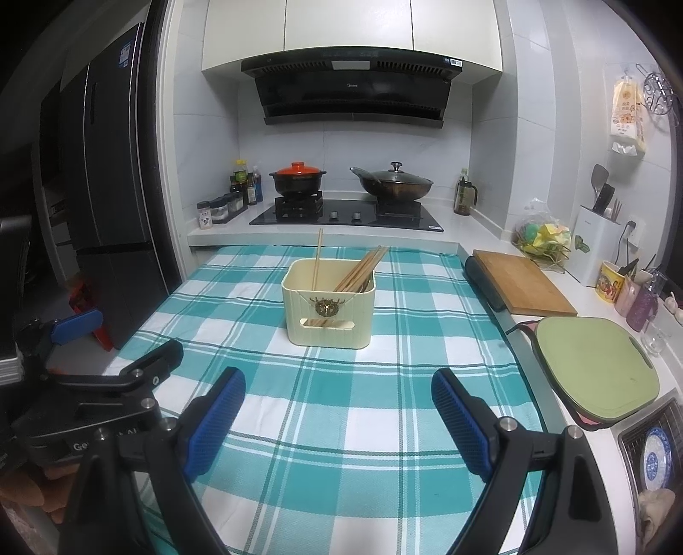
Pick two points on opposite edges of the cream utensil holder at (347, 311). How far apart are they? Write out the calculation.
Actual size ≈ 15.5 cm
Edge pixels: (283, 300), (373, 305)
Apparent size = √((373 - 283)² + (305 - 300)²) = 90 px
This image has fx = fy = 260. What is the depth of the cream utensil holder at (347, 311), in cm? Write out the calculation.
Depth = focal length × actual size / apparent size = 260 × 15.5 / 90 = 44.8 cm
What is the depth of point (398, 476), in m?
0.277
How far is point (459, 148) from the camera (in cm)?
112.2
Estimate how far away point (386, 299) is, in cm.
63.0
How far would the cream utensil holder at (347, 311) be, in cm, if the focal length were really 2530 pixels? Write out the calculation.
Depth = focal length × actual size / apparent size = 2530 × 15.5 / 90 = 435.7 cm
